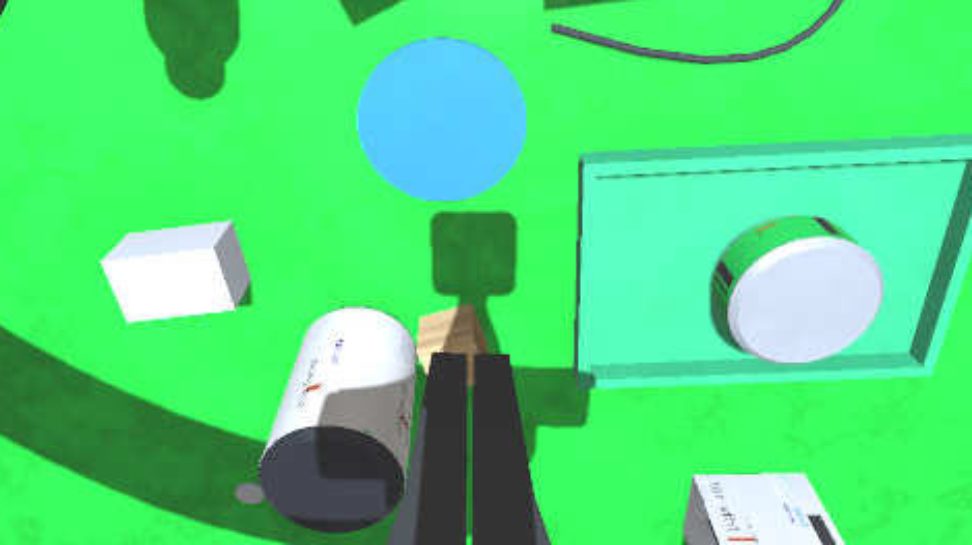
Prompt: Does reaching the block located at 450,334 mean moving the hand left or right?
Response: Left

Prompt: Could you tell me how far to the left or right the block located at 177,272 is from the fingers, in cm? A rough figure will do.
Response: 16 centimetres to the left

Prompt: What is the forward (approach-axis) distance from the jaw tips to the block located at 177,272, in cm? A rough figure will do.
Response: 22 centimetres

